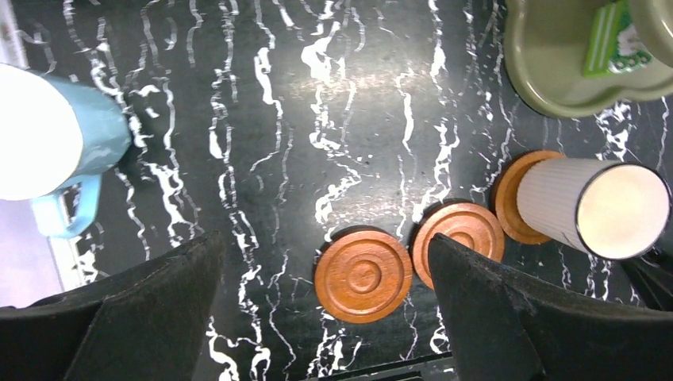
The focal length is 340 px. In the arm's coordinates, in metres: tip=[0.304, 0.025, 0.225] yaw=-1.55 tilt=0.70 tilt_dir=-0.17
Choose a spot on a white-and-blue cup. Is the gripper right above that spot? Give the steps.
White-and-blue cup: pixel (55, 134)
Spot straight below the gripper: (293, 171)
Offset right in the picture ≈ -0.154 m
Offset up in the picture ≈ 0.040 m
Picture right, in the arm's axes = (cos(yaw), sin(yaw)) = (cos(-1.55), sin(-1.55)) = (0.021, -1.000)
Picture up, in the arm's axes = (-sin(yaw), cos(yaw)) = (1.000, 0.021)
Move = offset right × picture right + offset up × picture up = -0.154 × (0.021, -1.000) + 0.040 × (1.000, 0.021) = (0.037, 0.155) m
Target = tip + move = (0.304, 0.025) + (0.037, 0.155) = (0.341, 0.180) m
Distance to move = √(0.037² + 0.155²) = 0.159 m
Lined up (within 0.02 m)? 0.159 ≥ 0.02, so no
